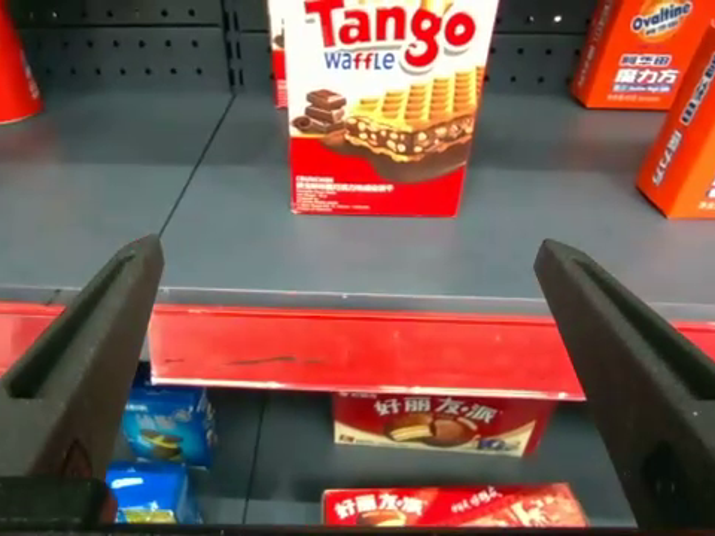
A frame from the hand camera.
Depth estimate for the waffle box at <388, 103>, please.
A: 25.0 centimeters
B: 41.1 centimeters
A
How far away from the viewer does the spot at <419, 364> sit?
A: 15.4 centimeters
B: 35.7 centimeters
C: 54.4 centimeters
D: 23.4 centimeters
D
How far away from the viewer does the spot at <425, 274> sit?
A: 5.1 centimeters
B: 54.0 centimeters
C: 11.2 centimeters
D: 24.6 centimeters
D
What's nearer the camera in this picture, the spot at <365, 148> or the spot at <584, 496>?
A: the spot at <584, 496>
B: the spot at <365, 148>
B
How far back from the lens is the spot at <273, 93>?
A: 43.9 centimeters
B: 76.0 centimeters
A
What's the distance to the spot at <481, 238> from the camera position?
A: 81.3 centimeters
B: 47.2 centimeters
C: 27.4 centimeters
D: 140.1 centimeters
C
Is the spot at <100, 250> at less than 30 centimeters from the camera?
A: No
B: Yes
B
